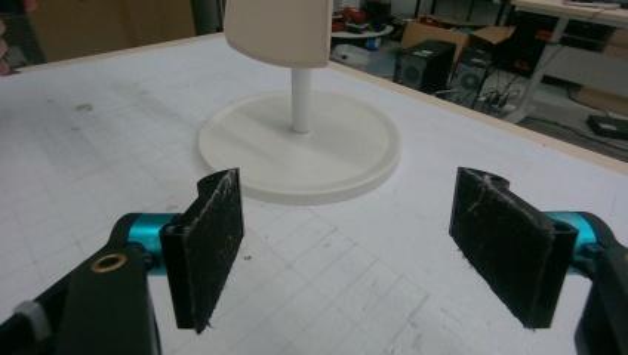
**Find which of the spot at pixel (291,306) and the spot at pixel (384,70) lies farther from the camera.**
spot at pixel (384,70)

**Is the spot at pixel (165,24) in excess of 50 inches from the lens? Reply YES or NO.**
YES

**The spot at pixel (627,173) — depth (inches)? Number only.**
12.5

